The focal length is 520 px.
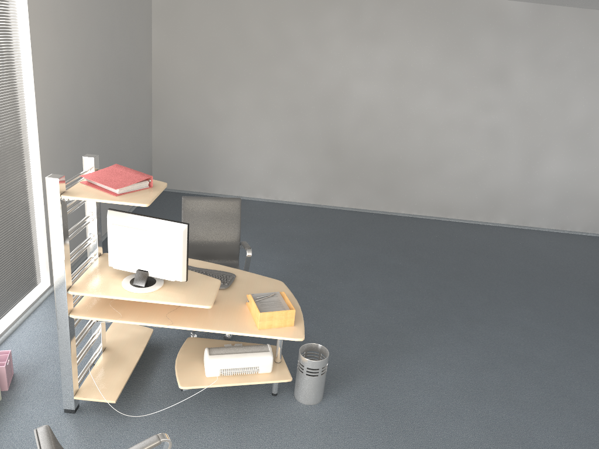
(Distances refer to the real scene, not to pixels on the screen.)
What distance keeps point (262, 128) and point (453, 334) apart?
12.9ft

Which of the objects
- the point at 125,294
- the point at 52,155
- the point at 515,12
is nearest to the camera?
the point at 125,294

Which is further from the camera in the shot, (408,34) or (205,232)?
(408,34)

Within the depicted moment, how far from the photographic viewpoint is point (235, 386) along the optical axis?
3708mm

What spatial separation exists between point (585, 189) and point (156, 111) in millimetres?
6140

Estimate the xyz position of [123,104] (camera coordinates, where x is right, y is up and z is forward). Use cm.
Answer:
(-204, 140, 603)

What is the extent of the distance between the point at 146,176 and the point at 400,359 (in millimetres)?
2510

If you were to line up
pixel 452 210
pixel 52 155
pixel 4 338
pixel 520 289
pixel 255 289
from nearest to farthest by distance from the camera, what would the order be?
pixel 255 289
pixel 4 338
pixel 52 155
pixel 520 289
pixel 452 210

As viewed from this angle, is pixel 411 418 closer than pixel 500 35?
Yes

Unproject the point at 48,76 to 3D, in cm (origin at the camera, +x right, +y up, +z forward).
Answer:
(-205, 121, 424)

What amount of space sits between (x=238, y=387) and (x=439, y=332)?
1.96 metres

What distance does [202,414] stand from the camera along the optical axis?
342 centimetres

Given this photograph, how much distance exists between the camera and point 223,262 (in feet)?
14.4

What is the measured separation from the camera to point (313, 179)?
7442 mm

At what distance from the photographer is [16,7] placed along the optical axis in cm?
380

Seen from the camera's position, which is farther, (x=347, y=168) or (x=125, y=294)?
(x=347, y=168)

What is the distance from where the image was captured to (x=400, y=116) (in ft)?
23.3

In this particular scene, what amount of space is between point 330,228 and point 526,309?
258 centimetres

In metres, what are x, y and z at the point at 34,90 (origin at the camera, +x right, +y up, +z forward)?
(-2.06, 1.04, 4.05)

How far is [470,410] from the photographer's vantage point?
12.2 feet

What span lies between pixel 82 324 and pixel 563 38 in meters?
6.55

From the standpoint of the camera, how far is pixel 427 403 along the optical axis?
12.3 ft

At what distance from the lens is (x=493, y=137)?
715cm
